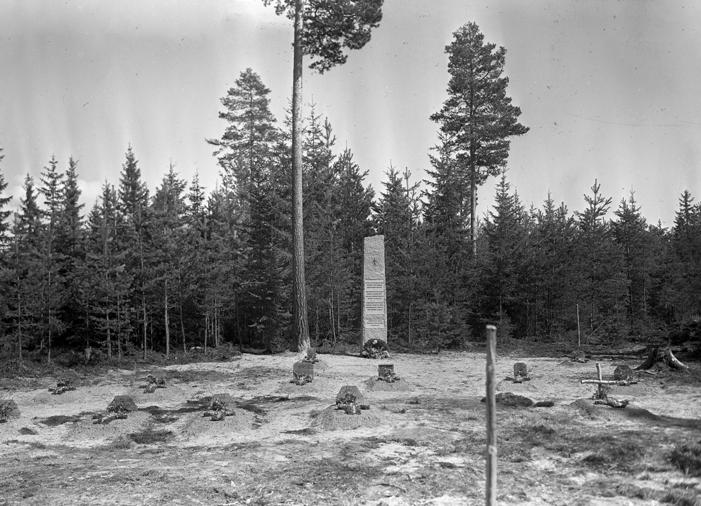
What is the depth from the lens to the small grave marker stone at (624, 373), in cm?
864.8
